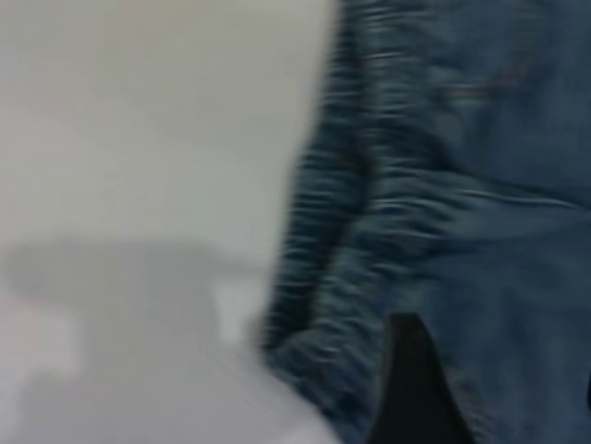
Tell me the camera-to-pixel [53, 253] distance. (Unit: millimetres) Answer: I'd estimate 264 mm.
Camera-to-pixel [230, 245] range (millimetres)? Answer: 289 mm or so.
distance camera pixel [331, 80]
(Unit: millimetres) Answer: It's about 319 mm away.
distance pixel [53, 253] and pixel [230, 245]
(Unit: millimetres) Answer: approx 82 mm
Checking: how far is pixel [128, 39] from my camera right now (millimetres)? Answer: About 289 mm from the camera.
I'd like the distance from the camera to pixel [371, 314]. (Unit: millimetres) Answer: Its depth is about 282 mm.
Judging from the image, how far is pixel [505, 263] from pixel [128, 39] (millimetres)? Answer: I'd say 236 mm.
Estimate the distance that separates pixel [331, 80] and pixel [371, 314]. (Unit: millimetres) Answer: About 133 mm apart.
